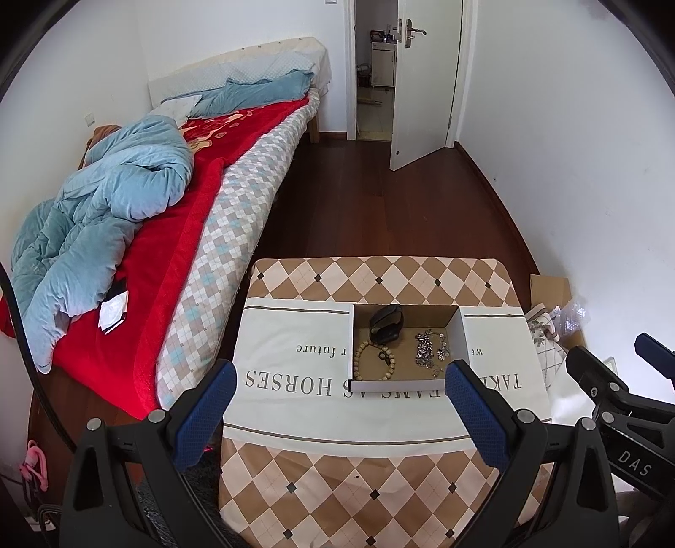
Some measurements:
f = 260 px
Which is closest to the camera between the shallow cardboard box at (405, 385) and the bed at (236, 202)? the shallow cardboard box
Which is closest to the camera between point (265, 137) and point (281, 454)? point (281, 454)
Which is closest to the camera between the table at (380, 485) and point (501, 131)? the table at (380, 485)
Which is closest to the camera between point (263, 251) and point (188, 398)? point (188, 398)
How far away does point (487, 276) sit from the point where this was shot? 0.509 m
